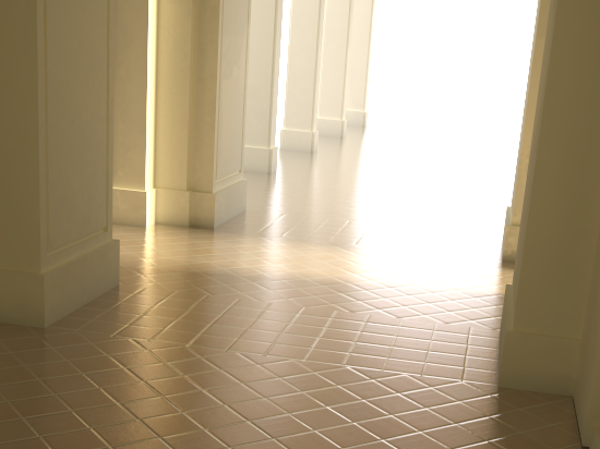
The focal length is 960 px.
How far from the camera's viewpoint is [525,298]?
6.70 metres

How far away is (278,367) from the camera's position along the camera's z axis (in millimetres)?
6904

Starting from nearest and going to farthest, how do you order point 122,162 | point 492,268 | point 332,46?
point 492,268
point 122,162
point 332,46

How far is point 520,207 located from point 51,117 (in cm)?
573

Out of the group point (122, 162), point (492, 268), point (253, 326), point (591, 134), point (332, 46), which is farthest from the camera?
point (332, 46)

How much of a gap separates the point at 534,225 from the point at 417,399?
146cm

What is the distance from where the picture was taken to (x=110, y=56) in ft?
27.7

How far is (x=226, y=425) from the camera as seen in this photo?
579cm

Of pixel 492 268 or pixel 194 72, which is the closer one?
pixel 492 268

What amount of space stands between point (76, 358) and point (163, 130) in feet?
17.3

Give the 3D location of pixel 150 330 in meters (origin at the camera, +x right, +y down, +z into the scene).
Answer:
(-1.19, 0.85, 7.58)

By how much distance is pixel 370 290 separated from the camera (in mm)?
9327

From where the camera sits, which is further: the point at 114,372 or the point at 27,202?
the point at 27,202

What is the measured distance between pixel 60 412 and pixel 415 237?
7.07m

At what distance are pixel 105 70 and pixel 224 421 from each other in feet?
12.2

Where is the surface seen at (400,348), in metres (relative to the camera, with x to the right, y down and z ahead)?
(0.81, 0.99, 7.56)

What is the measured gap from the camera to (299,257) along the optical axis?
10540mm

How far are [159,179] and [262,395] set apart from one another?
588cm

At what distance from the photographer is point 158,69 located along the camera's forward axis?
1157 centimetres

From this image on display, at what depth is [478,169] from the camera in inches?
783

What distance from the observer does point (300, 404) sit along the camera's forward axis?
20.4 ft

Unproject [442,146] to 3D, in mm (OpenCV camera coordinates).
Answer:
(3562, -1919, 24085)

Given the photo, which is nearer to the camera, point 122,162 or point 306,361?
point 306,361
